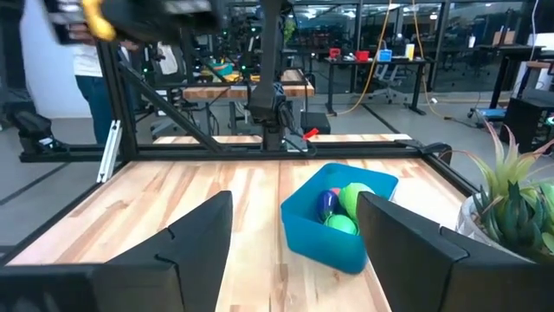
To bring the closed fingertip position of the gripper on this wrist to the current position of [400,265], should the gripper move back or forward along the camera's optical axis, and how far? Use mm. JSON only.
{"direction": "back", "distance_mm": 31}

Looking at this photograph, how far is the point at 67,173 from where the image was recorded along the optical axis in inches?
99.63

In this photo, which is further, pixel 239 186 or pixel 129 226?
pixel 239 186

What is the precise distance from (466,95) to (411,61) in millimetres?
1643

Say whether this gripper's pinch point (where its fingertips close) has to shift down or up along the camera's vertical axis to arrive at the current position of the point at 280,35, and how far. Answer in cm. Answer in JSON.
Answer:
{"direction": "up", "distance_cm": 27.3}

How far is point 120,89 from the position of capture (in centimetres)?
63.3

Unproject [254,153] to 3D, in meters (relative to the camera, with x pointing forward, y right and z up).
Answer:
(0.688, -0.051, -0.002)

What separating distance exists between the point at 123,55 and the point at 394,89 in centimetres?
455.8

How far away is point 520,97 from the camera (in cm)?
287.3

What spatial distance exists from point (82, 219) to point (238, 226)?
26.9 centimetres

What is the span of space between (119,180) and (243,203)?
0.293 metres

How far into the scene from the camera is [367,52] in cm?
347.9

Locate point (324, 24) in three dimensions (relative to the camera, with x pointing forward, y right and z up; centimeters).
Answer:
(394.6, 67.4, 179.9)

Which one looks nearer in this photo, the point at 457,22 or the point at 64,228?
the point at 64,228

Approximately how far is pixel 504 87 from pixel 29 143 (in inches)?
179.93

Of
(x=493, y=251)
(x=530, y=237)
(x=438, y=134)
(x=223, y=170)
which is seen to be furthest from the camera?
(x=438, y=134)

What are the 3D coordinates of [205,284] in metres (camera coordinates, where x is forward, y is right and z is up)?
(0.073, -0.018, -0.034)

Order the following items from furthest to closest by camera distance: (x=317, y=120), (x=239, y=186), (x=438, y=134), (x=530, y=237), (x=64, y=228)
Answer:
(x=438, y=134) → (x=317, y=120) → (x=239, y=186) → (x=64, y=228) → (x=530, y=237)

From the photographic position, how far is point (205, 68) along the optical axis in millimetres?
1942

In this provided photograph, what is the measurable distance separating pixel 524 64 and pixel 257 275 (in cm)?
420.5

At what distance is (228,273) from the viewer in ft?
1.188

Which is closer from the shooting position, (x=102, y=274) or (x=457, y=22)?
(x=102, y=274)

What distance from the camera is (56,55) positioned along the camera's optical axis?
3.421m

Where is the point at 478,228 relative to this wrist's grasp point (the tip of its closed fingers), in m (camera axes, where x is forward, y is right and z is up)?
(0.133, 0.165, -0.047)

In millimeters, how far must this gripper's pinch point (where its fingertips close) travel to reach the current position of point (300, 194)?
325

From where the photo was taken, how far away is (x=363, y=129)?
10.985 ft

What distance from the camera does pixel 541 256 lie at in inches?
8.18
